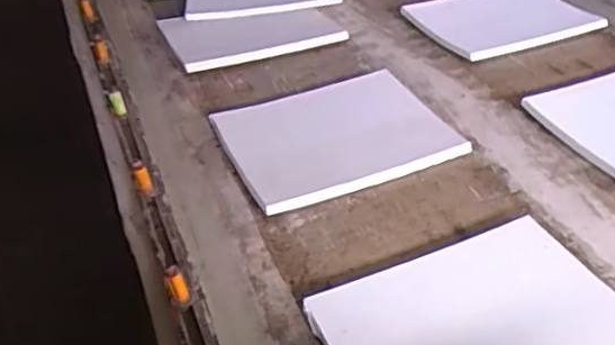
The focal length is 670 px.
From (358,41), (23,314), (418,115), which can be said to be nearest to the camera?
(418,115)

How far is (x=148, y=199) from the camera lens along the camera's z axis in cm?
75.7

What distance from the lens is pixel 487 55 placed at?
3.332 feet

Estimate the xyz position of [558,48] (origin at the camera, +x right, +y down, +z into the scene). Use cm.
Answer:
(39.4, -19.5, 102.8)

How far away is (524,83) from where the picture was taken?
95.4 cm

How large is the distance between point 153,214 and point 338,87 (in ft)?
1.114

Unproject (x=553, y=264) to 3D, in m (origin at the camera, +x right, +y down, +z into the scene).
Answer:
(0.239, 0.089, 0.624)

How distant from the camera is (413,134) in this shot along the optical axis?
0.835 metres

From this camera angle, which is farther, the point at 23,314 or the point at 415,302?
the point at 23,314

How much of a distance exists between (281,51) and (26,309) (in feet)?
3.206

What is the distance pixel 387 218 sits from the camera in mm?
739

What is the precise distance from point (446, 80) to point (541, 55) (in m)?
0.166

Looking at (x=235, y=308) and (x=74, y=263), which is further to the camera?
(x=74, y=263)

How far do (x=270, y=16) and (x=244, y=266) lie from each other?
0.593m

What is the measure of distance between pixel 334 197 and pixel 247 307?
7.15 inches

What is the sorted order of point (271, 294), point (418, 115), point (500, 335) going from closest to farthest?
point (500, 335)
point (271, 294)
point (418, 115)

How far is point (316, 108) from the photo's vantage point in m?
0.909

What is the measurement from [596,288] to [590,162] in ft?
0.711

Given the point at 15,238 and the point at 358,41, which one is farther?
the point at 15,238

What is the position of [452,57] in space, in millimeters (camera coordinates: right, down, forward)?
(222, -175, 1015)

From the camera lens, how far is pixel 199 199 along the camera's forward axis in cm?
83.2

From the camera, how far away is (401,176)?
79.7 cm

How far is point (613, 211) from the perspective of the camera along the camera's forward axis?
70.5 cm
